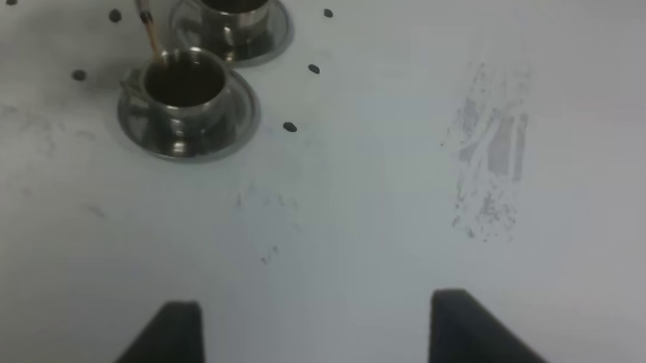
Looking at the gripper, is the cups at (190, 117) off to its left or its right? Left
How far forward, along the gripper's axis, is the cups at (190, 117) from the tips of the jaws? Roughly 31.3 centimetres
